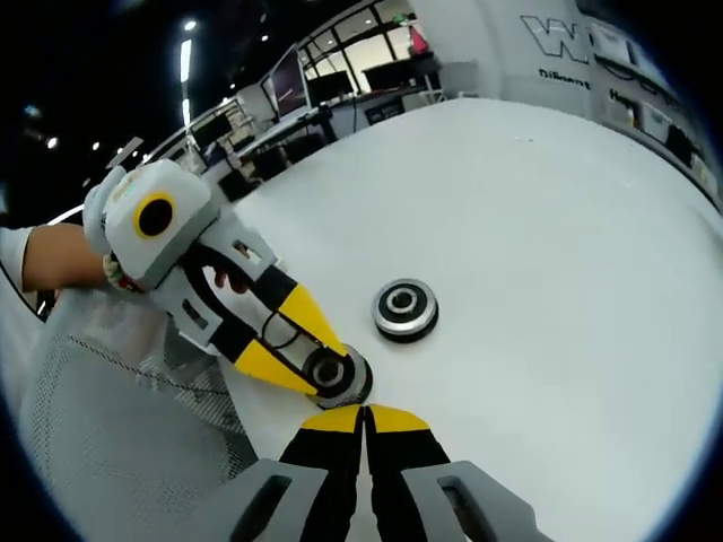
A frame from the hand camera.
am i right that the point at (x=355, y=195) is further from camera than the point at (x=489, y=460)
Options: Yes | No
Yes
the depth at the point at (x=557, y=197)?
Options: 0.297 metres | 0.192 metres | 0.458 metres
0.192 metres
Check whether the distance from the camera to the point at (x=207, y=159) exceeds 4 metres.
Options: Yes | No
No
How far away from the viewer does the point at (x=563, y=252) sit?
Options: 0.276 metres | 0.150 metres
0.150 metres
